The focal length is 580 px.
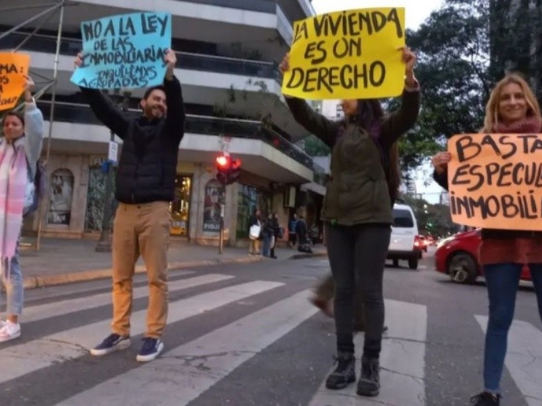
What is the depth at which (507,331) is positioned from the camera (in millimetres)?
3147

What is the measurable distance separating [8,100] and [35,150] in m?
1.10

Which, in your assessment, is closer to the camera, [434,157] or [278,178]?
[434,157]

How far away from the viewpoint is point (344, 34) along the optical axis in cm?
402

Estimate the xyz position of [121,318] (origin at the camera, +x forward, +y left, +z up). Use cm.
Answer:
(409, 106, -82)

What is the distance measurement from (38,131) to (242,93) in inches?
899

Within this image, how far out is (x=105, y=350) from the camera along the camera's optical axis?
399 centimetres

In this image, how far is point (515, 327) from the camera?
620cm

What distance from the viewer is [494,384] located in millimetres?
3122

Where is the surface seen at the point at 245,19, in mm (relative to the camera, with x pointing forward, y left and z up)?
(26642, 1170, 8473)

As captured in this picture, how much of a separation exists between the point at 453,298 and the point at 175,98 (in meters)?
6.50

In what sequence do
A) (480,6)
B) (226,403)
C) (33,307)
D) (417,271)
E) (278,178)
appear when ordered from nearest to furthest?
1. (226,403)
2. (33,307)
3. (417,271)
4. (480,6)
5. (278,178)

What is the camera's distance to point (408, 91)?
3.48 meters

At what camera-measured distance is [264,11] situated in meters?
27.0

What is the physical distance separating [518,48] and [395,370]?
87.6 ft

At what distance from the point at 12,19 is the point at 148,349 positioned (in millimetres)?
26859

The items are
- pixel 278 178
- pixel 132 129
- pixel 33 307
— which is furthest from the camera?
pixel 278 178

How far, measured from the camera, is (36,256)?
12.3 metres

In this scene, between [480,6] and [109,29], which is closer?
[109,29]

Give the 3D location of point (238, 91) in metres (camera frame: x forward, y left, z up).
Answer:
(26.70, 1.51, 5.15)

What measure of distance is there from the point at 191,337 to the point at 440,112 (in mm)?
25408

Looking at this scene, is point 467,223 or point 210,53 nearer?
point 467,223

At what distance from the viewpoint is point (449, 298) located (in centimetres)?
896
